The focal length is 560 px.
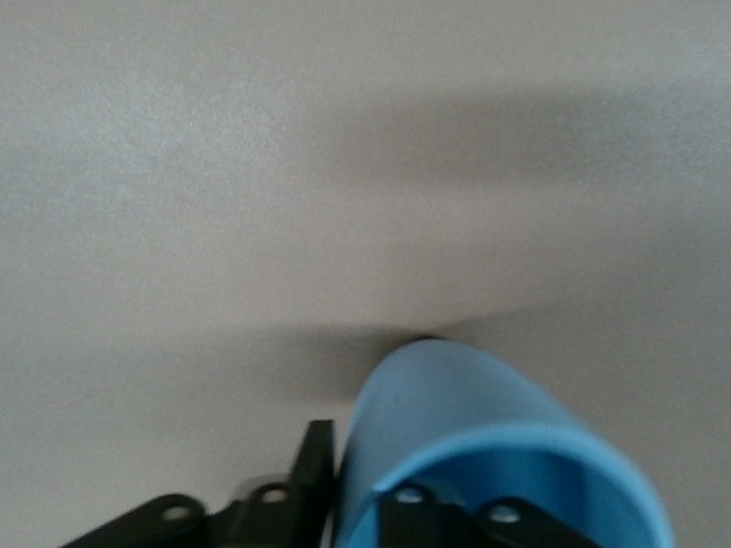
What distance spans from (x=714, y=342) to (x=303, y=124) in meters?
0.178

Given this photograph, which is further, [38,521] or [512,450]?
[38,521]

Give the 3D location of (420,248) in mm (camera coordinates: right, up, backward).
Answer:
(20, 9, -206)

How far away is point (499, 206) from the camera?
20.2 cm

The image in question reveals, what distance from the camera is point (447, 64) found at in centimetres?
19.1

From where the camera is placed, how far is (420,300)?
0.210 metres

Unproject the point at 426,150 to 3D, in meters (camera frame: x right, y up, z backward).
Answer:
(0.022, 0.044, -0.198)

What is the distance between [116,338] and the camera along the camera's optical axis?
216 mm

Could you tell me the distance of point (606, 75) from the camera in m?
0.191

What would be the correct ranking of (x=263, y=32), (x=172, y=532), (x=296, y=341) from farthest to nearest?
1. (x=296, y=341)
2. (x=263, y=32)
3. (x=172, y=532)

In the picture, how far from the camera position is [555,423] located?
0.445 ft

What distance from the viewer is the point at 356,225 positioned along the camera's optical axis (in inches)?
8.05

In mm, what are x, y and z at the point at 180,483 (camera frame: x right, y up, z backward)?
(-74, -85, -229)

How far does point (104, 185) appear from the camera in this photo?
203mm

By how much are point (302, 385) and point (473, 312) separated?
0.236 feet

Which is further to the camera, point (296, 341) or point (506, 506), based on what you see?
point (296, 341)

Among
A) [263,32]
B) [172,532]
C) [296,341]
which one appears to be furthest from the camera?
[296,341]

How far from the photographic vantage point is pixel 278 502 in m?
0.121

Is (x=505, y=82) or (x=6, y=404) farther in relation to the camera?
(x=6, y=404)

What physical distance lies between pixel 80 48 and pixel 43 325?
10.2 centimetres

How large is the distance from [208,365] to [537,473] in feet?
0.412

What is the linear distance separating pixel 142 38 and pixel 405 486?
0.168m

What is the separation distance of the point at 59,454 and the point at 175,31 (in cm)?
16.8
